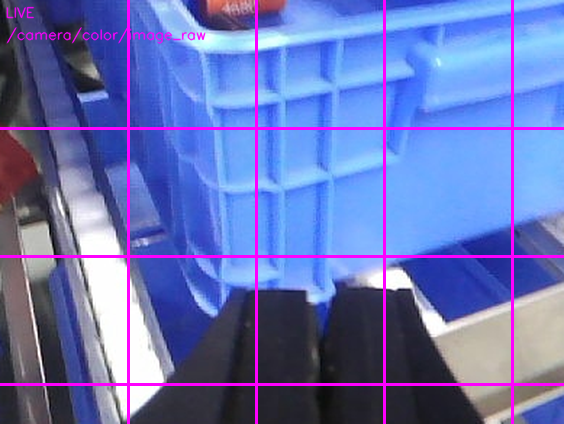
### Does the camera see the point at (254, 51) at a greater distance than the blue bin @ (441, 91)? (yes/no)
no

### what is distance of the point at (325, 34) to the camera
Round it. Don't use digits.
thirty centimetres

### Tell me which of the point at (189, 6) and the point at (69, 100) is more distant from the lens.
the point at (189, 6)

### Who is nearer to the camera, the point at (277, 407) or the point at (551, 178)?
the point at (277, 407)

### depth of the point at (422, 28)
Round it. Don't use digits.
thirty-two centimetres

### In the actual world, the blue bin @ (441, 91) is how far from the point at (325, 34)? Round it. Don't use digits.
seven centimetres

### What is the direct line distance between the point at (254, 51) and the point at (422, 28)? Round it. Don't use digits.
eight centimetres

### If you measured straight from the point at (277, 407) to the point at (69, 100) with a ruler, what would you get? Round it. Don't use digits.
forty-nine centimetres

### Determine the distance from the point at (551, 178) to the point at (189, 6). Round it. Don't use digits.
forty centimetres

